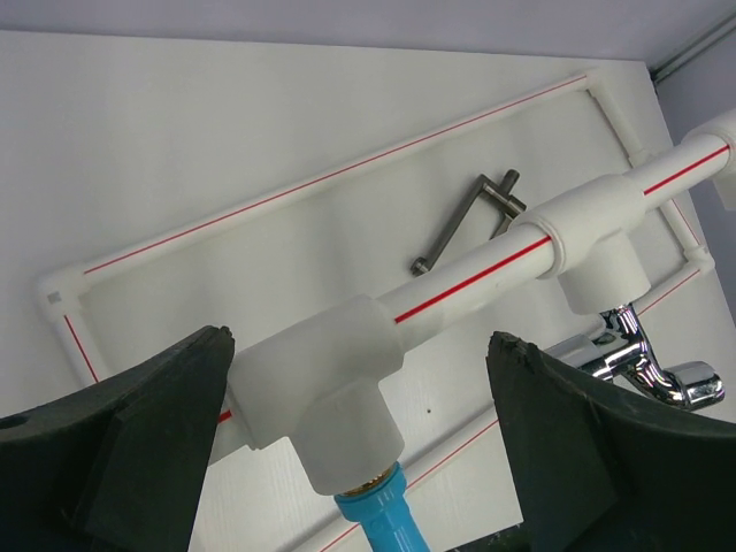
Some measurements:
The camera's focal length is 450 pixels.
1. At what distance from the camera does the T-handled faucet located at column 638, row 365 appear, in mm? Answer in a sentence.
Its depth is about 214 millimetres.
2. please estimate depth for the blue faucet located at column 385, row 518
(Unit: mm) Tell me briefly.
Estimated at 163 millimetres.
3. Say which is more distant from the camera: the point at column 635, row 74 or the point at column 173, row 48. Tell me briefly.
Probably the point at column 635, row 74.
4. Tell me how far into the scene the point at column 175, row 266 sits, measured from the camera. (Unit: mm) Tell me briefly.
Looks like 525 millimetres.
